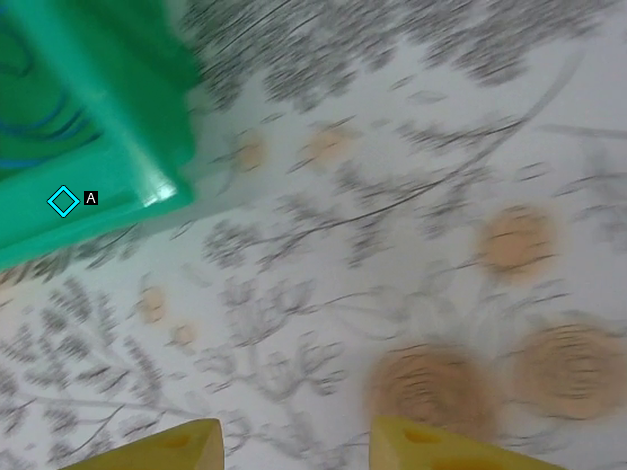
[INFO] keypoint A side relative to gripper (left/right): left
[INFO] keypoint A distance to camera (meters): 0.137
